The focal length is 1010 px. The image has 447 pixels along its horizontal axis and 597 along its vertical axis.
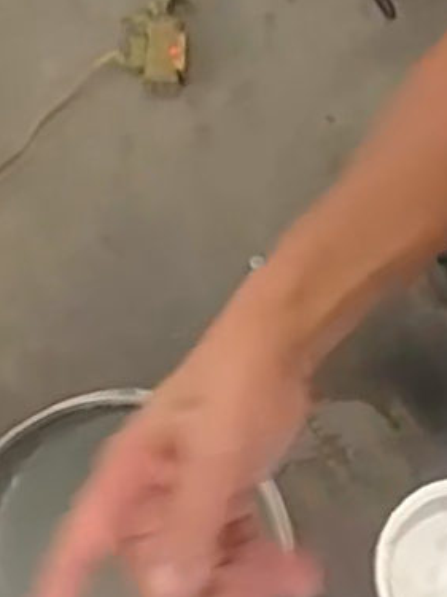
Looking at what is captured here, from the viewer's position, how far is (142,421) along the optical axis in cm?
43.4

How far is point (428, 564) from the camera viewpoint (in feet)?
2.004

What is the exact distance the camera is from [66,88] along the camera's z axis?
3.902 ft

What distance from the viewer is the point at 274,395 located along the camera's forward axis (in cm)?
44.0

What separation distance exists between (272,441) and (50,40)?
864 mm

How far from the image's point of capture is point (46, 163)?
119.5 centimetres

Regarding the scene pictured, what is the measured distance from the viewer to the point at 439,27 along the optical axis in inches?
45.95

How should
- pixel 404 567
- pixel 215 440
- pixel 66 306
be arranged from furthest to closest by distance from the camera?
pixel 66 306 → pixel 404 567 → pixel 215 440

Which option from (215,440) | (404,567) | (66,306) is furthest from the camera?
(66,306)

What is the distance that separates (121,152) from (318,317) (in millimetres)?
787

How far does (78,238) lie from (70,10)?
10.71 inches

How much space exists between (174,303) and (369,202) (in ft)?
2.420

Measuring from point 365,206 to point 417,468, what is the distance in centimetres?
79.4

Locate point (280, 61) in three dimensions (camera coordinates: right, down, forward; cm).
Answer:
(6.9, -28.4, 118.8)

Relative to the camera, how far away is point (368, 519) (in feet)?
3.910

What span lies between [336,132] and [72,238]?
1.092 feet

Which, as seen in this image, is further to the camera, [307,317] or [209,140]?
[209,140]

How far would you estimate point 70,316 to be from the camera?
119.1 centimetres

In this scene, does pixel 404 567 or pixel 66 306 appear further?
pixel 66 306

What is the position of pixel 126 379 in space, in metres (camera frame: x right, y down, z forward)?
(-0.110, 0.090, 1.178)

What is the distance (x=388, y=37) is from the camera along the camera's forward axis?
1164mm

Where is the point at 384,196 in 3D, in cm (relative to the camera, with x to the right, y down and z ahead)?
(7.4, -4.7, 46.4)
